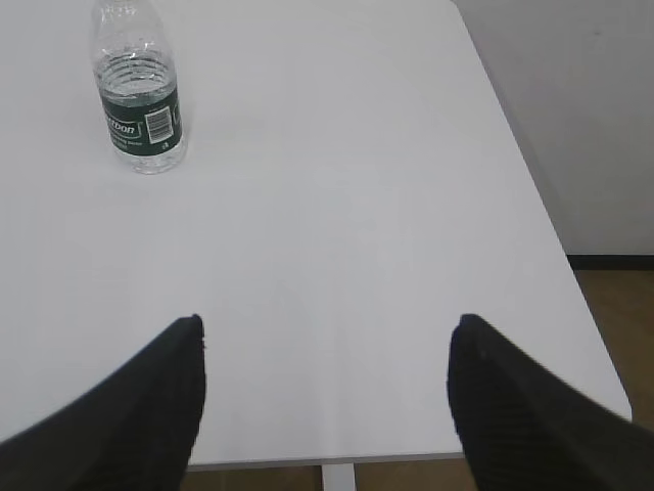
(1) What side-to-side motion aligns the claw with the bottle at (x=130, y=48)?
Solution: 5.2 inches to the left.
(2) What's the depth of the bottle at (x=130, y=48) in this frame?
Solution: 14.0 inches.
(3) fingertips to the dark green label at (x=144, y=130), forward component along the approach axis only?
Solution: 11.6 inches.
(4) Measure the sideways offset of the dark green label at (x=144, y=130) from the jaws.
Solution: 5.3 inches to the left.
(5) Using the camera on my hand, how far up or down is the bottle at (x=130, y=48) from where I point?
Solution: 1.6 inches up.
